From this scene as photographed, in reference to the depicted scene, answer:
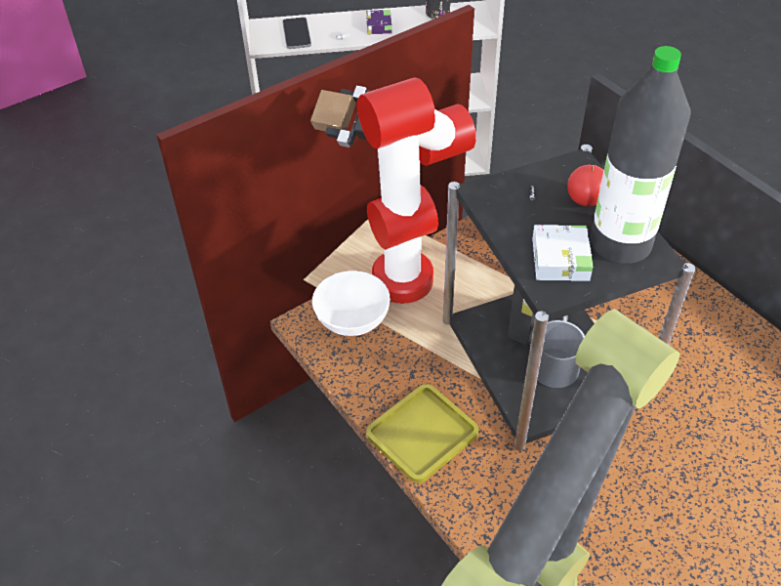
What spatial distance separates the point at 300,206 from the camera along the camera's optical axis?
1.974 meters

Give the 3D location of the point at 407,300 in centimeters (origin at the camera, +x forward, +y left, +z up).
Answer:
(163.0, -3.1, -1.3)

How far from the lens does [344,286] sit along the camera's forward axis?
5.364ft

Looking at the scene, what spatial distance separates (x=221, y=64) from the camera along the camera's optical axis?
3.395m

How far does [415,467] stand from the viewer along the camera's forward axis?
1.413 metres

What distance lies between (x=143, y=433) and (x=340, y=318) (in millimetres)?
941

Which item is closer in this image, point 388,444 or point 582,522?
point 582,522

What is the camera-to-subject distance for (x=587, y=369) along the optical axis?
954mm

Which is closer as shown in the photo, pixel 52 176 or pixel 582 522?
pixel 582 522

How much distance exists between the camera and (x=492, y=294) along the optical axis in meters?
1.653

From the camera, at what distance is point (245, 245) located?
1.947 metres

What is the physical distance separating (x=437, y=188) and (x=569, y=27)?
161.5 centimetres

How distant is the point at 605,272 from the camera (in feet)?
4.095

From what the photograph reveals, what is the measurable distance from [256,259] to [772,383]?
3.541 feet

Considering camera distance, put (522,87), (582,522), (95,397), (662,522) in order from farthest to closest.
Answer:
(522,87), (95,397), (662,522), (582,522)

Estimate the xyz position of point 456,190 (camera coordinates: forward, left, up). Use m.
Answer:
(1.368, -0.100, 0.155)

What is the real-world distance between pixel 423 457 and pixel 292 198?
2.441 ft

